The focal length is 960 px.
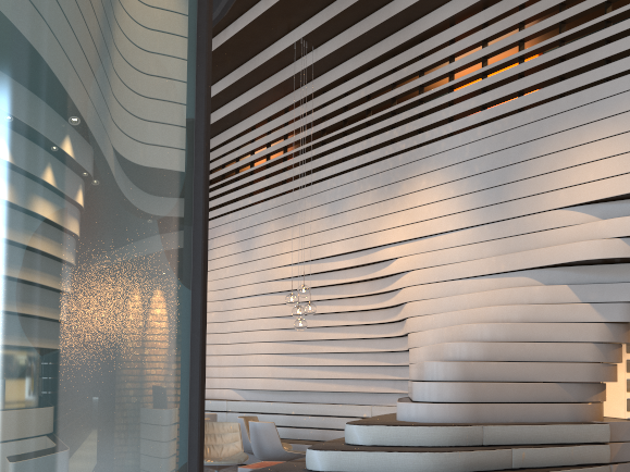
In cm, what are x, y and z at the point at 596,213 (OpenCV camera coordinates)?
(254, -20, 858)

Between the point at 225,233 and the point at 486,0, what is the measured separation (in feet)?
22.9

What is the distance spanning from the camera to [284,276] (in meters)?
13.9

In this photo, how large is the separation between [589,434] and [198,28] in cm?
690

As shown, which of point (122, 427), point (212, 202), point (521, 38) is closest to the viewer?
point (122, 427)

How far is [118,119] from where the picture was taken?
1.75 meters

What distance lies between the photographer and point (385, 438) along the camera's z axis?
7.58 m

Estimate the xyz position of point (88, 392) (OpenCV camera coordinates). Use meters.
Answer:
(-0.38, 0.27, 1.63)

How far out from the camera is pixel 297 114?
14085 mm

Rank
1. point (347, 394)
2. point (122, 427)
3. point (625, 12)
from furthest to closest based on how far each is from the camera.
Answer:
point (347, 394), point (625, 12), point (122, 427)

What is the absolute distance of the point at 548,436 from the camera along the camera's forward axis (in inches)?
312

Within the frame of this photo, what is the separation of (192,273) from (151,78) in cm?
39

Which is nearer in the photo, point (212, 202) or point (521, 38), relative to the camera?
point (521, 38)

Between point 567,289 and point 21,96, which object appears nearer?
point 21,96

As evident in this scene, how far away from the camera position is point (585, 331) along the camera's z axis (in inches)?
334

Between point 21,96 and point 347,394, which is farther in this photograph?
point 347,394

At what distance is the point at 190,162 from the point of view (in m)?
1.98

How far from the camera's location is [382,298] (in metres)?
12.0

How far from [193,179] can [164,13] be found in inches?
12.9

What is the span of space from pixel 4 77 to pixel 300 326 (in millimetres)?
10466

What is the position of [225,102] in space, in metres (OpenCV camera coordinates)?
(-1.40, -2.09, 15.41)

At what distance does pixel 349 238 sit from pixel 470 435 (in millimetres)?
4988

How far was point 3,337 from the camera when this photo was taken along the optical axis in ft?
4.91
